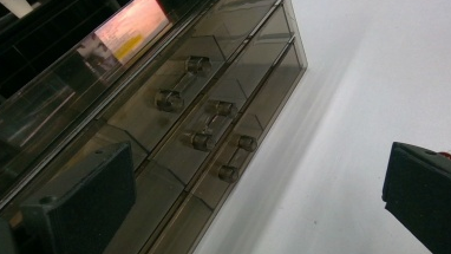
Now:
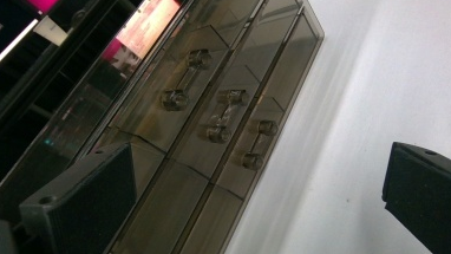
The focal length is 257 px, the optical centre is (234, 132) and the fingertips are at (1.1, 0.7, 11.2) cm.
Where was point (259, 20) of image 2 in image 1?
[256, 40]
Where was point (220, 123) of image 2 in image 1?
[206, 131]
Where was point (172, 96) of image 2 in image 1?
[168, 96]
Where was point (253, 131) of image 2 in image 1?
[232, 145]
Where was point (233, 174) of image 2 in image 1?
[207, 183]
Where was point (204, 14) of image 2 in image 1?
[209, 24]
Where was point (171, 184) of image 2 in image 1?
[148, 186]
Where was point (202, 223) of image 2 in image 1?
[170, 230]
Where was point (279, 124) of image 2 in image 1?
[257, 142]
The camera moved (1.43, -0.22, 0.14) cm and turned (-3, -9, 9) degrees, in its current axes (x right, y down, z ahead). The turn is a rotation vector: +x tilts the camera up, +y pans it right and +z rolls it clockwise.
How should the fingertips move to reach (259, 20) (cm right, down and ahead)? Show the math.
In image 1: (256, 40)
Lens distortion: small
With the camera's turn undone = (256, 40) rotated by (3, 9, -9) degrees = (282, 17)
Parallax in x = 282 - 259 = 23 px
Pixels from centre = 282 - 234 = 48 px
Depth = (focal length × move right - pixels from centre × move ahead) / parallax = (257 × 1.43 - 48 × 0.14) / 23 = (367.51 - 6.72) / 23 = 360.79 / 23 = 15.7 cm
Right of the camera = (x - centre x) × depth / focal length = (259 - 234) × 15.7 / 257 = 1.5 cm
Down from the camera = (y - centre y) × depth / focal length = (20 - 132) × 15.7 / 257 = -6.8 cm
Offset = (right, down, depth) - fingertips = (1.5, -6.8, 15.7) - (1.1, 0.7, 11.2) = (0.4, -7.5, 4.5) cm
Between the fingers? no
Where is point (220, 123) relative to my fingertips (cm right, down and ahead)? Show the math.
In image 1: (206, 131)
Lens distortion: small
With the camera's turn undone = (206, 131) rotated by (3, 9, -9) degrees = (245, 119)
Parallax in x = 245 - 220 = 25 px
Pixels from centre = 245 - 234 = 11 px
Depth = (focal length × move right - pixels from centre × move ahead) / parallax = (257 × 1.43 - 11 × 0.14) / 25 = (367.51 - 1.54) / 25 = 365.97 / 25 = 14.6 cm
Right of the camera = (x - centre x) × depth / focal length = (220 - 234) × 14.6 / 257 = -0.8 cm
Down from the camera = (y - centre y) × depth / focal length = (123 - 132) × 14.6 / 257 = -0.5 cm
Offset = (right, down, depth) - fingertips = (-0.8, -0.5, 14.6) - (1.1, 0.7, 11.2) = (-1.9, -1.2, 3.4) cm
Between the fingers? no
